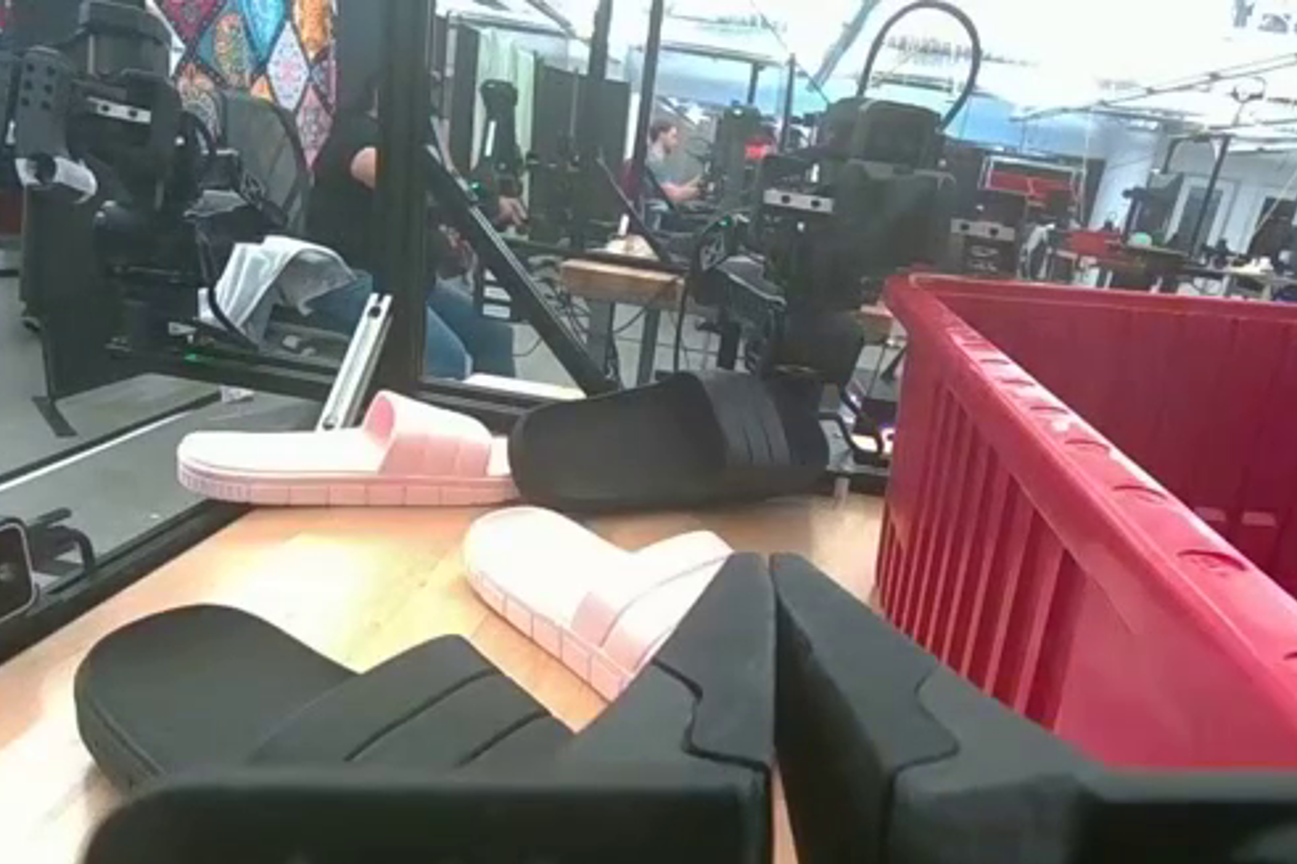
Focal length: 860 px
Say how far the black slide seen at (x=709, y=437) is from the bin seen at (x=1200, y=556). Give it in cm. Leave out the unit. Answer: 51.4
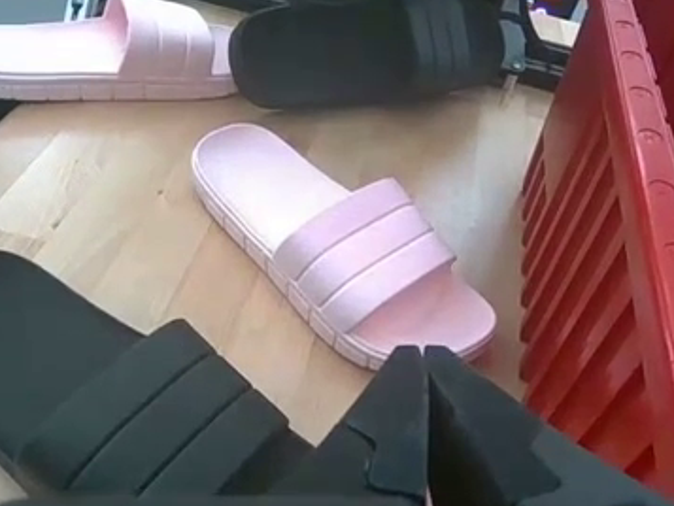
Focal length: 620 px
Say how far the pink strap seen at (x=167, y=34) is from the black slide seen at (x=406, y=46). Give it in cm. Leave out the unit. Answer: 20.1
